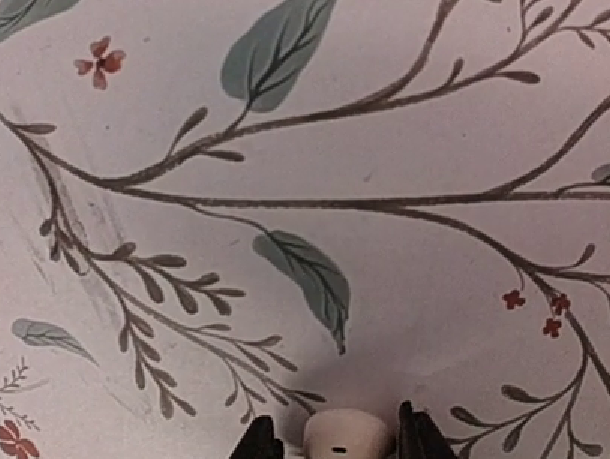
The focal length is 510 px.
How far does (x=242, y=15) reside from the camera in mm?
91

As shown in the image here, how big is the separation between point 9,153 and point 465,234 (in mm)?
99

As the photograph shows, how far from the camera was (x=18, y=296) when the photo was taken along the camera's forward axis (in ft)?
0.355

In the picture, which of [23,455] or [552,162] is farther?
[23,455]

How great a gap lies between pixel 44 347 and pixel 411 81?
100 millimetres

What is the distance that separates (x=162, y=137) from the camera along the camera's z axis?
9.7cm

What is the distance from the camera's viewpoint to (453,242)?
92 mm

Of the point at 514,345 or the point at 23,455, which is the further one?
the point at 23,455

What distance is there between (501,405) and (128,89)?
0.099 meters

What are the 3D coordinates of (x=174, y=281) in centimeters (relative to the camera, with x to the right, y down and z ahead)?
(-2.6, 1.1, 10.1)

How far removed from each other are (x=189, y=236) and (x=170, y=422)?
4.3cm

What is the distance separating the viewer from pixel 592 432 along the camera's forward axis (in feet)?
0.310

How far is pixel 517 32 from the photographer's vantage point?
8.4 centimetres

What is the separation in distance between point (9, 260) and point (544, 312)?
4.61 inches

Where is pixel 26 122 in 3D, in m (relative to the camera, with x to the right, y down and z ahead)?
(-0.062, -0.022, 0.101)

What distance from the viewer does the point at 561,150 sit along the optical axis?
8.6cm

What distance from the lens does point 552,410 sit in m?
0.095

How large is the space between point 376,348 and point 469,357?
1.9 centimetres

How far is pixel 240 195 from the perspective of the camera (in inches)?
3.79

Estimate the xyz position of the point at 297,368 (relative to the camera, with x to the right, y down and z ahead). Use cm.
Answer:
(-0.2, 2.8, 10.1)
